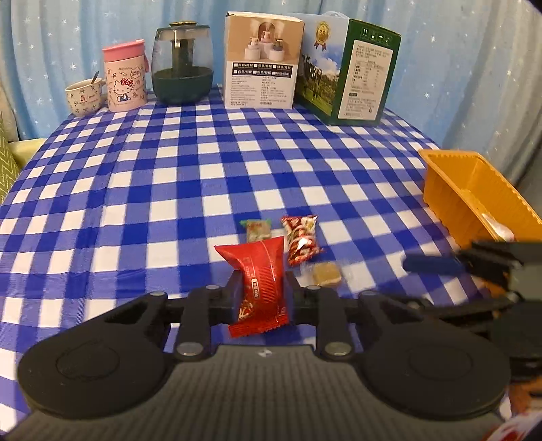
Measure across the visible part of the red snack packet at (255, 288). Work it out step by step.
Actual size: about 5.6 cm
Edges: (249, 242), (262, 332)
Apparent size = sqrt((262 - 249)^2 + (332 - 242)^2) = 91 px
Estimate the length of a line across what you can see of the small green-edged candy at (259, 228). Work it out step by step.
Actual size: about 2.4 cm
Edges: (245, 231), (271, 227)
Apparent size = sqrt((271 - 245)^2 + (231 - 227)^2) = 26 px
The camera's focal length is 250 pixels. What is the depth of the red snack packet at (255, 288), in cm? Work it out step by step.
Depth = focal length * actual size / apparent size = 250 * 5.6 / 91 = 15.4 cm
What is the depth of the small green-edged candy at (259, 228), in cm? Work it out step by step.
Depth = focal length * actual size / apparent size = 250 * 2.4 / 26 = 23.1 cm
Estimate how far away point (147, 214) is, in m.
0.239
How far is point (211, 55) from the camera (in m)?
0.436
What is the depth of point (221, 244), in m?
0.227
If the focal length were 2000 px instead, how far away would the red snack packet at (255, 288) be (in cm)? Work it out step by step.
Depth = focal length * actual size / apparent size = 2000 * 5.6 / 91 = 123.1 cm
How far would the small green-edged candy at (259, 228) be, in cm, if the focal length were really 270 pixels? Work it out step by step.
Depth = focal length * actual size / apparent size = 270 * 2.4 / 26 = 24.9 cm
